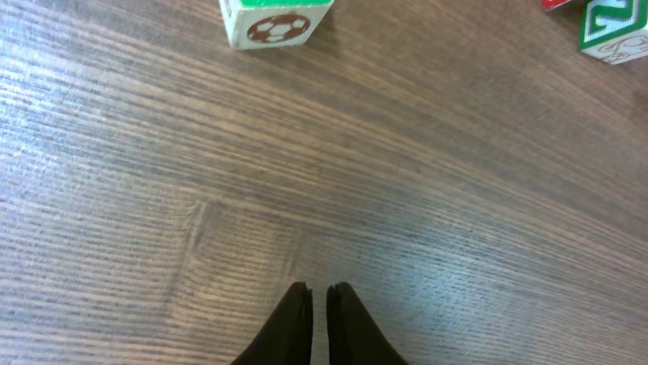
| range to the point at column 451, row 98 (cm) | 15.2 |
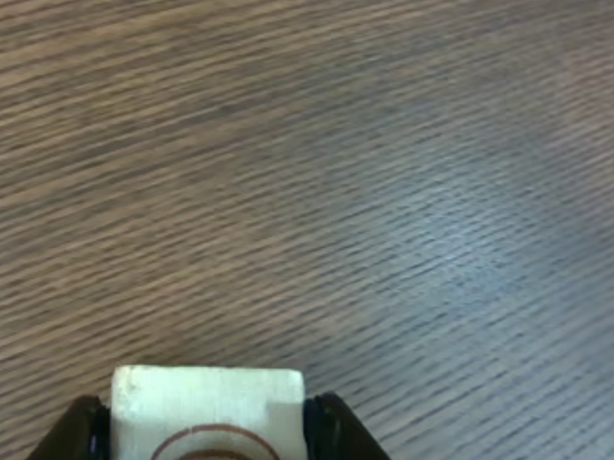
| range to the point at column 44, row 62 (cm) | 11.4 |
